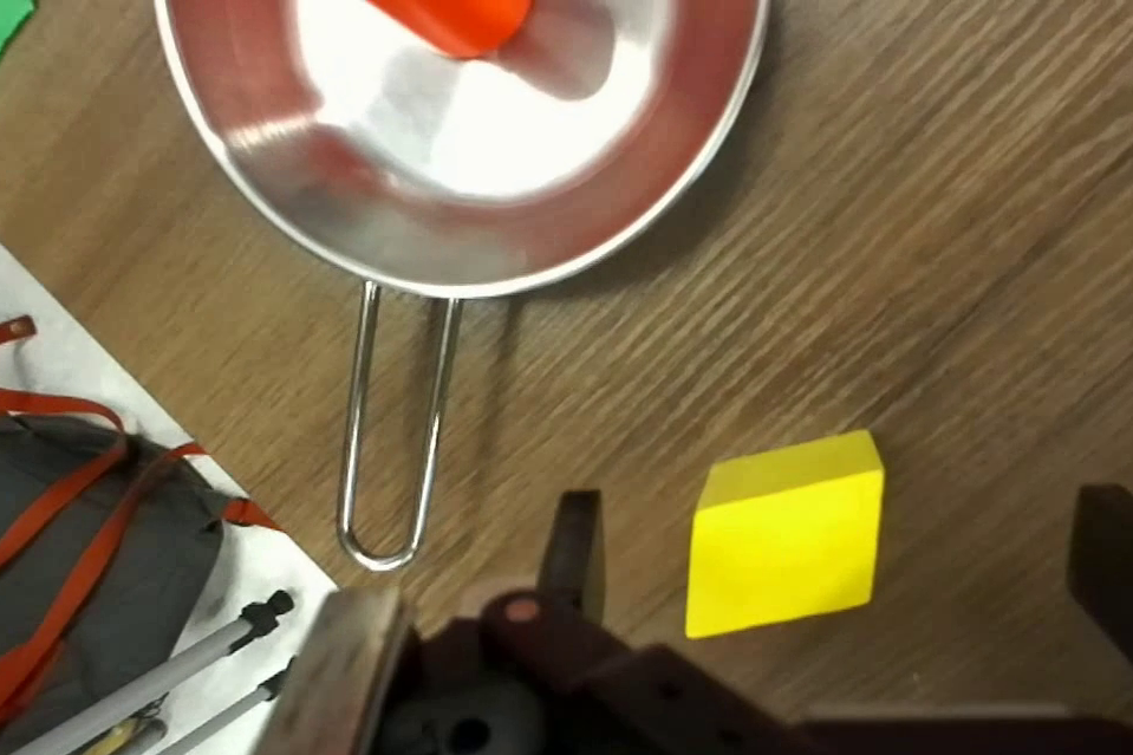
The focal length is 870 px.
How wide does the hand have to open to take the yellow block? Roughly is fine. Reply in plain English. Something like 4 cm.
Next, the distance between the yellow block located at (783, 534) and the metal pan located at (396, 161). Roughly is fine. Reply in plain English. I'd say 13 cm.
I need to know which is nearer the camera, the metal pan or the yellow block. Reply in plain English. It looks like the yellow block is nearer.
